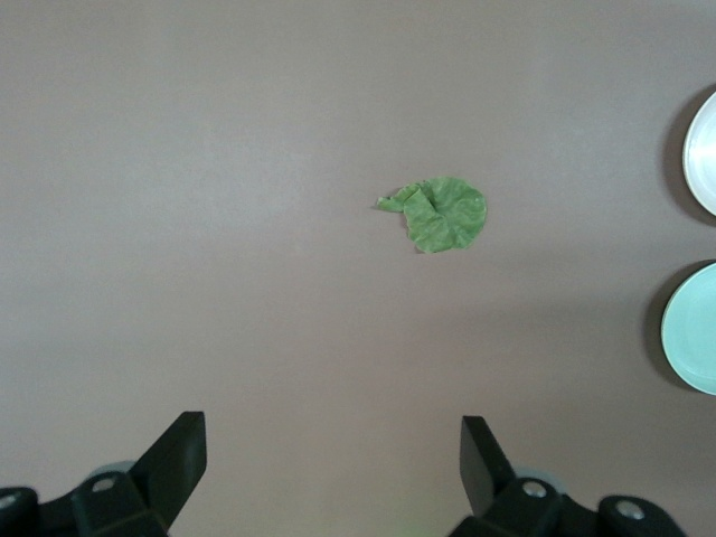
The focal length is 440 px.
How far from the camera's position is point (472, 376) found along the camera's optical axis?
64.9 centimetres

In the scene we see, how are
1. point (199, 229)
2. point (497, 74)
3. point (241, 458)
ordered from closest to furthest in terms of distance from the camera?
point (497, 74) → point (199, 229) → point (241, 458)

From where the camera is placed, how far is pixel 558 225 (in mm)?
611

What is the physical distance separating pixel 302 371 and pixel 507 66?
0.523m

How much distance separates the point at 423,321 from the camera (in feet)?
2.100

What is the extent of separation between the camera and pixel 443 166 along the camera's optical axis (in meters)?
0.607

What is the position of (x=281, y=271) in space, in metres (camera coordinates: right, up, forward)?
(-0.118, 0.003, 0.639)

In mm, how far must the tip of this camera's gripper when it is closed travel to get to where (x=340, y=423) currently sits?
533

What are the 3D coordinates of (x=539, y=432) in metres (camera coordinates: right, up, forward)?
(0.271, -0.242, 0.656)

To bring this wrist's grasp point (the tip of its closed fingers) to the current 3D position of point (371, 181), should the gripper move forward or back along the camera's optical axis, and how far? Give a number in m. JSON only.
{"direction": "forward", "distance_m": 0.450}

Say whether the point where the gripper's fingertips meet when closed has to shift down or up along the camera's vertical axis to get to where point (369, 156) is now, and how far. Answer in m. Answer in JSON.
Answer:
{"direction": "up", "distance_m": 0.227}

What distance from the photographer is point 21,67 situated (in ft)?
2.014

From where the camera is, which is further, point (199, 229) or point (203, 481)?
point (203, 481)

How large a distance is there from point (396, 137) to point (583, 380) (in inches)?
17.76

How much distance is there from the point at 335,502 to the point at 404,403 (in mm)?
203

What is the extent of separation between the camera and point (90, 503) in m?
0.098

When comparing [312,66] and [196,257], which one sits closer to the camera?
[312,66]

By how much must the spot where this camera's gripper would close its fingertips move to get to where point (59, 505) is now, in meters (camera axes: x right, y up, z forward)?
(-0.063, 0.006, -0.059)

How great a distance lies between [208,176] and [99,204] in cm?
17.3

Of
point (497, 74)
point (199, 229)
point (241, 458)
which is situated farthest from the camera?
point (241, 458)

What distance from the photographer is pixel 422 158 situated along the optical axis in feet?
1.992

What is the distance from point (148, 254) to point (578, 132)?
0.642m

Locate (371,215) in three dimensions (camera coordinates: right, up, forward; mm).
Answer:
(15, 83, 621)

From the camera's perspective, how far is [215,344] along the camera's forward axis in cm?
66.0

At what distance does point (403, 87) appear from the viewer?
1.951 feet

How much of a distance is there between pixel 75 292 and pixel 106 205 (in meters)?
0.146
